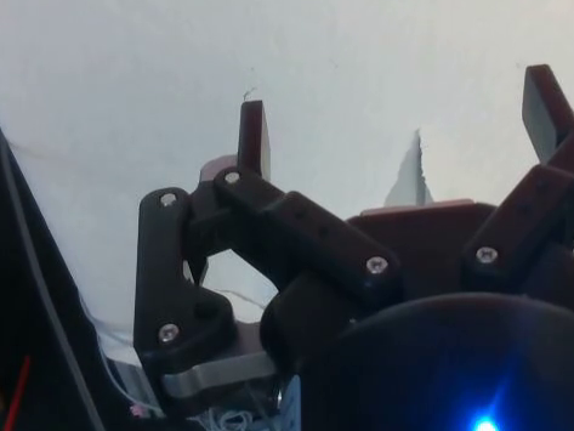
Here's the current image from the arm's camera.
The depth of the surface at 471,135 is 65.7 cm.
The depth of the surface at 6,112 is 65.8 cm.
The depth of the surface at 499,4 is 56.3 cm.
The depth of the surface at 43,132 is 67.4 cm.
The depth of the surface at 149,5 is 57.4 cm.
The depth of the surface at 174,134 is 66.9 cm.
The distance between the lens and the surface at 74,408 is 112.0 cm.
Measured point to point, the surface at 43,132 and the surface at 471,135 are 38.5 cm apart.
